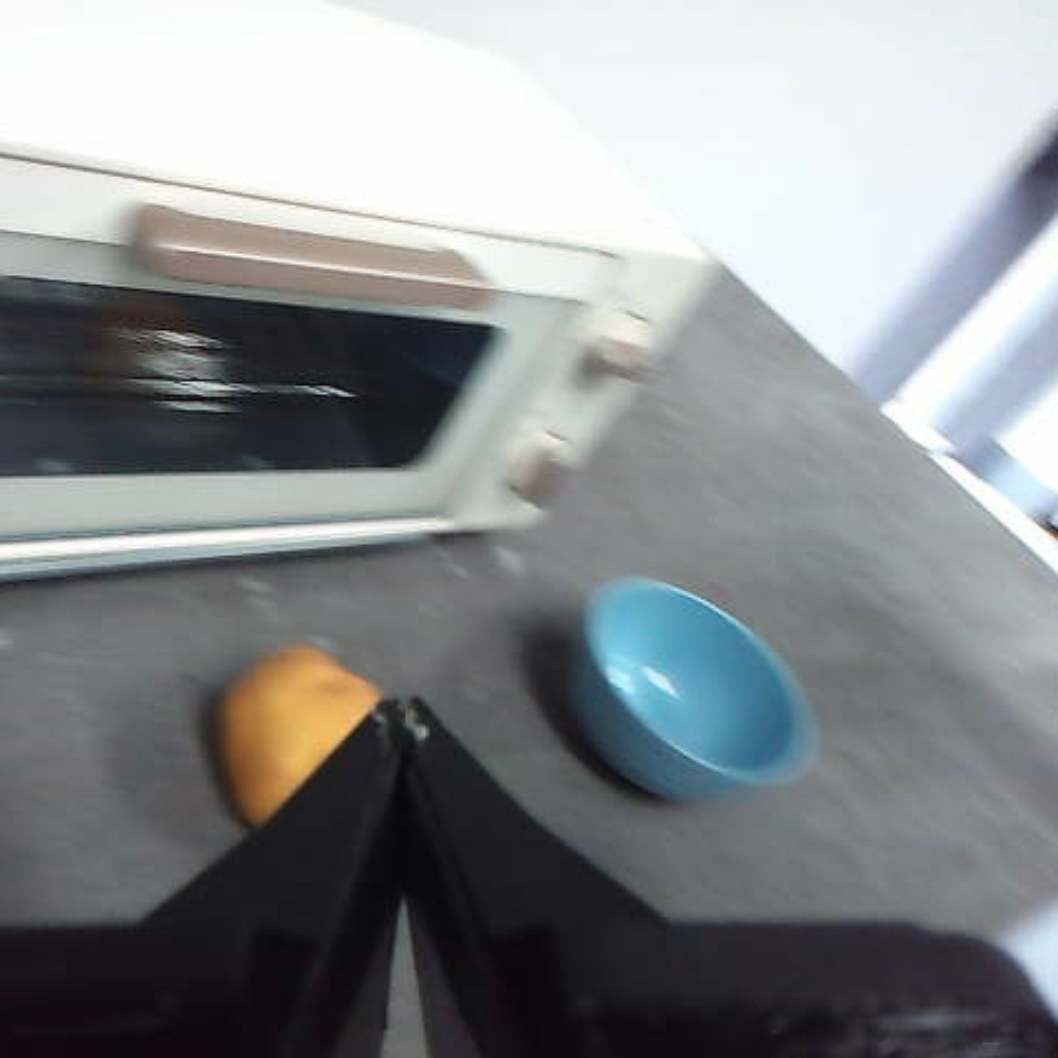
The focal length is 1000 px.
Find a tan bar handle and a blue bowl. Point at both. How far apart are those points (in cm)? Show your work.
Tan bar handle: at (195, 247), depth: about 30.1 cm
Blue bowl: at (695, 710), depth: about 53.1 cm
Gap across the image: about 28.3 cm
Depth gap = 53.1 - 30.1 = 23.0 cm
Total distance = sqrt(gap across the image^2 + depth gap^2) = sqrt(28.3^2 + 23.0^2) = 36.5 cm
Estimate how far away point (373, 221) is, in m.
0.357
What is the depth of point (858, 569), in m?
0.758
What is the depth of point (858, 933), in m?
0.056
